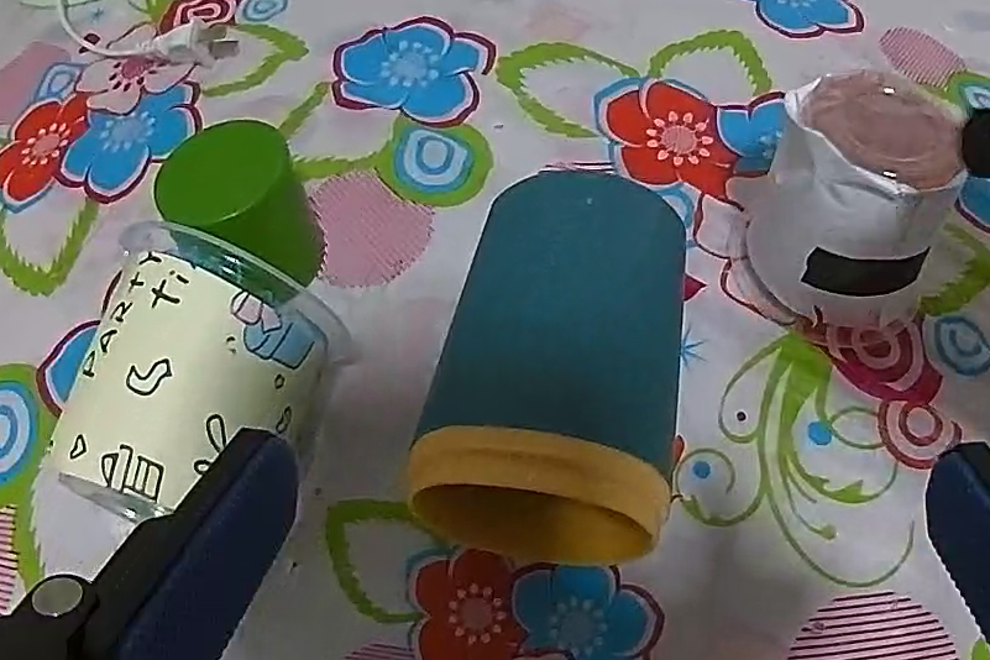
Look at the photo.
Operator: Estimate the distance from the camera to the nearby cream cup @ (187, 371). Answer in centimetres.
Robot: 16.1 centimeters
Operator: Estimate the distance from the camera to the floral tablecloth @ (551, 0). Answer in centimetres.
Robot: 38.5 centimeters
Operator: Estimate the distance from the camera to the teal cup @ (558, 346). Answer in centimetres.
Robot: 18.5 centimeters
